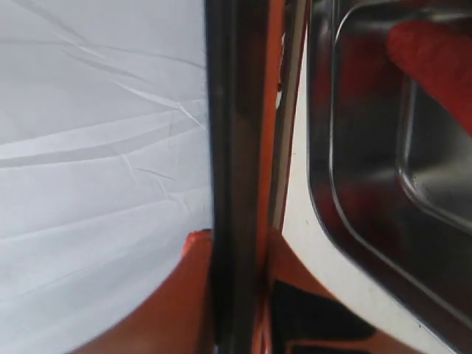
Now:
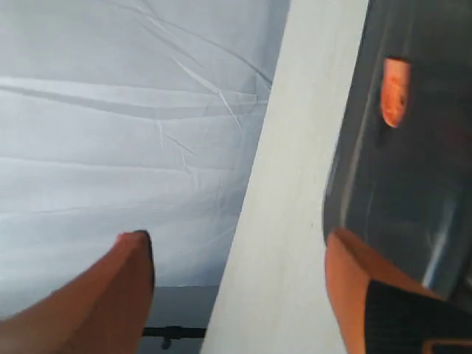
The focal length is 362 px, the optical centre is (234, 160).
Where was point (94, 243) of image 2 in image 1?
[96, 303]
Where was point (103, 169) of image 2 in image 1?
[80, 224]
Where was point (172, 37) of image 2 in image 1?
[109, 63]
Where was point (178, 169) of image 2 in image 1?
[160, 199]
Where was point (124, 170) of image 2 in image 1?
[102, 218]
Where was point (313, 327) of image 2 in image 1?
hidden
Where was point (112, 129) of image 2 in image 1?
[75, 178]
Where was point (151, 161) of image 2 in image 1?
[129, 199]
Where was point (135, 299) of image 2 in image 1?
on the gripper
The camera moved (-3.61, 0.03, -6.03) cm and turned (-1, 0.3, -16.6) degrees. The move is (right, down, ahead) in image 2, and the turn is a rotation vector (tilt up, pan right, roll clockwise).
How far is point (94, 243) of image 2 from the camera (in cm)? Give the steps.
In image 1: (96, 303)
Lens distortion: small
Corrected for the turn = (96, 303) rotated by (1, -0.3, 16.6) degrees = (61, 251)
Parallax in x = 61 − 94 = -33 px
Pixels from centre = 61 − 234 = -173 px
Depth = (focal length × move right − pixels from centre × move ahead) ÷ parallax = (362 × (-3.61) − (-173) × (-6.03)) ÷ (-33) = (-1306.82 − 1043.19) ÷ (-33) = -2350.01 ÷ (-33) = 71.2 cm
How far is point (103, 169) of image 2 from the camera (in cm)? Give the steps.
In image 1: (80, 224)
Lens distortion: small
Corrected for the turn = (80, 224) rotated by (1, -0.3, 16.6) degrees = (67, 171)
Parallax in x = 67 − 103 = -36 px
Pixels from centre = 67 − 234 = -167 px
Depth = (focal length × move right − pixels from centre × move ahead) ÷ parallax = (362 × (-3.61) − (-167) × (-6.03)) ÷ (-36) = (-1306.82 − 1007.01) ÷ (-36) = -2313.83 ÷ (-36) = 64.3 cm
